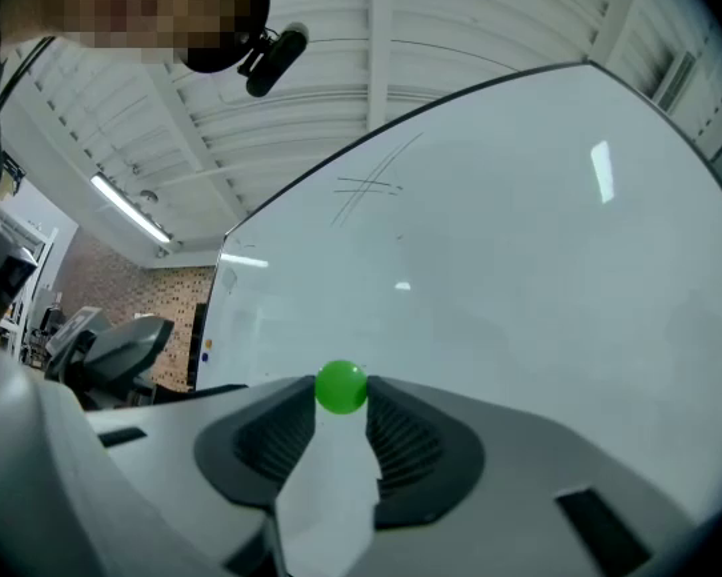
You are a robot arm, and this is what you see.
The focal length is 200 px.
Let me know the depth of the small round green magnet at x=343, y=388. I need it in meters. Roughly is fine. 0.11 meters from the camera.
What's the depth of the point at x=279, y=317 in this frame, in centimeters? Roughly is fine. Approximately 36 centimeters.
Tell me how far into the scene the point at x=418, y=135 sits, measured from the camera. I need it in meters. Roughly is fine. Estimated at 0.31 meters.
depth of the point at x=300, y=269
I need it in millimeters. Maybe 366 millimeters.
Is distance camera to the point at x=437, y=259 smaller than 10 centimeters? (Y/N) N.
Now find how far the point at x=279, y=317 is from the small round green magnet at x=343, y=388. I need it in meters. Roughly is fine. Straight line: 0.29 meters.
